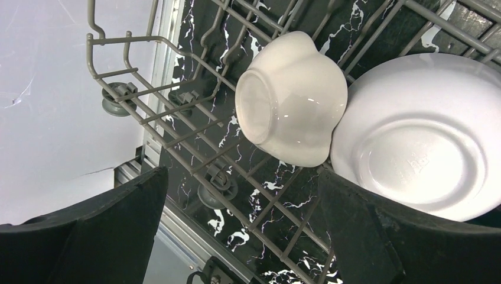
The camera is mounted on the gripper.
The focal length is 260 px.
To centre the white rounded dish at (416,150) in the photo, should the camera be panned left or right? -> Right
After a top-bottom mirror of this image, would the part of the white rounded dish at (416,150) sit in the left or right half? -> Right
